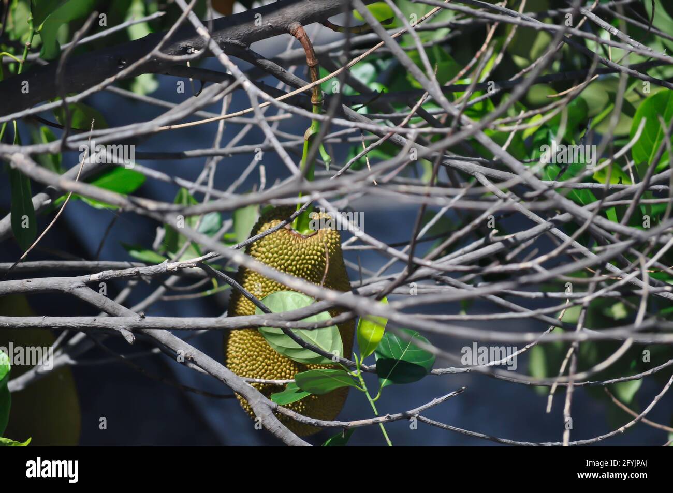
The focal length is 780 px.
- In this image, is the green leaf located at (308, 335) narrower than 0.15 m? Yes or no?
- Yes
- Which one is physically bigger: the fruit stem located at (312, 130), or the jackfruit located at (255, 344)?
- The jackfruit
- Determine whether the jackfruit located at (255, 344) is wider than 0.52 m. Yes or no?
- No
